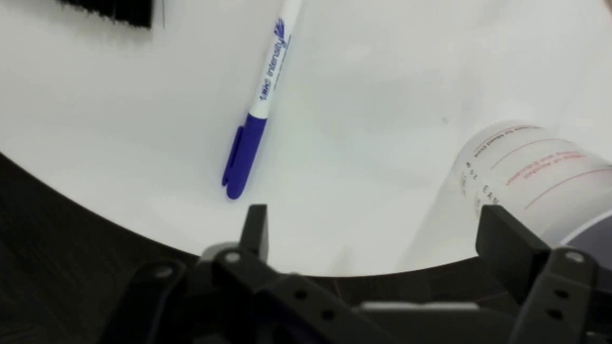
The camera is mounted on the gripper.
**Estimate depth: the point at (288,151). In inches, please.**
10.3 inches

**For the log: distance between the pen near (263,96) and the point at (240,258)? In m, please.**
0.142 meters

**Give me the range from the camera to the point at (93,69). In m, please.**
0.218 meters

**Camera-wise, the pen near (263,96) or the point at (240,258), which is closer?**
the point at (240,258)

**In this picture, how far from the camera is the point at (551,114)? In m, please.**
0.274 meters

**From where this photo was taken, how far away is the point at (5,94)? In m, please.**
0.218 meters

